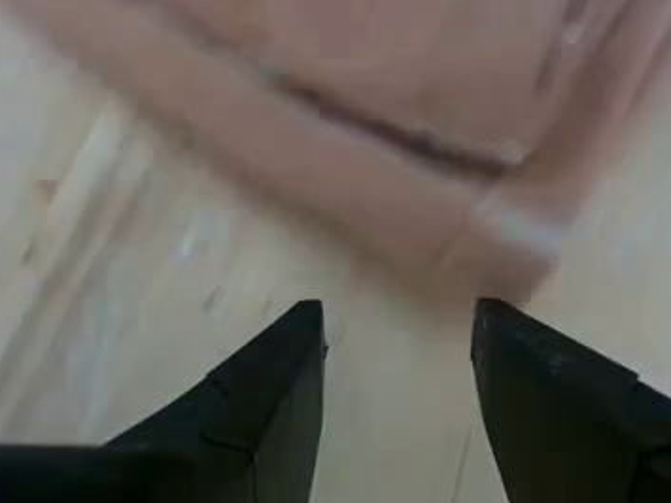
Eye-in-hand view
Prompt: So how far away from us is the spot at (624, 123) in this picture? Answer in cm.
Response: The depth is 14.9 centimetres.

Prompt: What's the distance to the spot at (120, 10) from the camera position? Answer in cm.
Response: Roughly 14.6 centimetres.

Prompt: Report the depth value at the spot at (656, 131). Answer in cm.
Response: Estimated at 14.9 centimetres.

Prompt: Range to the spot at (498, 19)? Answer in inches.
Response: Maybe 6.1 inches.

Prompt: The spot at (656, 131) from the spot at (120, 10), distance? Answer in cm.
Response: Roughly 13.5 centimetres in a straight line.

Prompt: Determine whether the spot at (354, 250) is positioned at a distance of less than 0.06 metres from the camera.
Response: no

